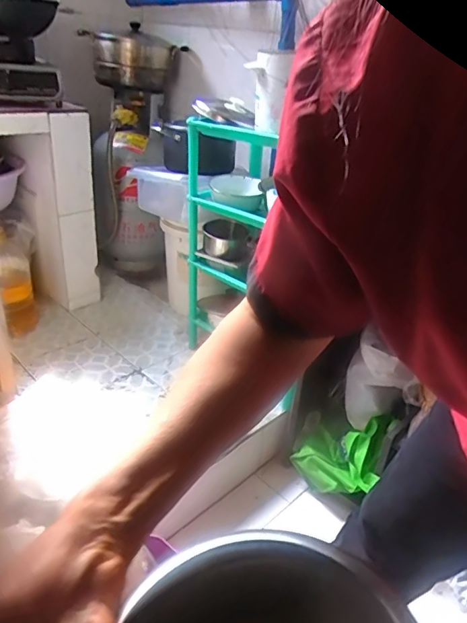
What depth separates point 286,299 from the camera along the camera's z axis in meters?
0.349

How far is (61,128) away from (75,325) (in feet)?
2.016

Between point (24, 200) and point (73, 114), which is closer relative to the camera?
point (73, 114)

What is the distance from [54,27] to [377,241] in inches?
62.24

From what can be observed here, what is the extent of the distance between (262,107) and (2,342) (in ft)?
2.432

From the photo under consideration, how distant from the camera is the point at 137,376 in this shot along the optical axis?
1.365 m

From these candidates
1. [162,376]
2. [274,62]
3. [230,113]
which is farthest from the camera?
[162,376]

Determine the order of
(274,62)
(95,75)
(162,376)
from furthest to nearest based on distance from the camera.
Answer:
(95,75) → (162,376) → (274,62)

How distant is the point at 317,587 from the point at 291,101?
1.514 feet

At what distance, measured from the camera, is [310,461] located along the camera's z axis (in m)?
1.180

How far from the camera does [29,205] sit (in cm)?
152.7

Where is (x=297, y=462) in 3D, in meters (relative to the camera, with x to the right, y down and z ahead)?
(0.163, 0.387, 1.220)

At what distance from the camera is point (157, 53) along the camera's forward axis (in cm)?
159.9

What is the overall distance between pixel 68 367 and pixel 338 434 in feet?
2.527

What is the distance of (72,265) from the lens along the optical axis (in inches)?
61.90

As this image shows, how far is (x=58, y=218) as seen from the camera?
1473 millimetres

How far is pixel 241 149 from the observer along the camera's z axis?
4.723ft

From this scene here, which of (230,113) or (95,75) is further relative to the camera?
(95,75)

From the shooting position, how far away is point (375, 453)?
1072mm

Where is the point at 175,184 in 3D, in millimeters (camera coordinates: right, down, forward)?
(-166, -363, 1359)

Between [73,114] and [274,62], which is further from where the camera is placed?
[73,114]

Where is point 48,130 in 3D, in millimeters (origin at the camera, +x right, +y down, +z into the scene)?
(-522, -509, 1344)

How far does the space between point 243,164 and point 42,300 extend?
800 mm
